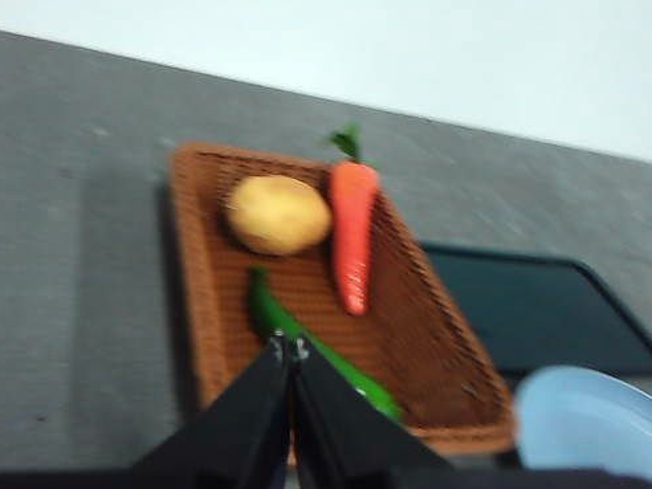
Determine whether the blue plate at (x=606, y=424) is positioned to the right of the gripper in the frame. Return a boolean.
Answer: true
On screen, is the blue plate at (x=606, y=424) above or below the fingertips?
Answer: below
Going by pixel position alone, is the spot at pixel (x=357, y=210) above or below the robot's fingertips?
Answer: above
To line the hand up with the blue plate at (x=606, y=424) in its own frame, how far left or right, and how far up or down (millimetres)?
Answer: right by 247 / down by 235
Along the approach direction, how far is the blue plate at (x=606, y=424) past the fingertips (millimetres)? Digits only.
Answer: 276
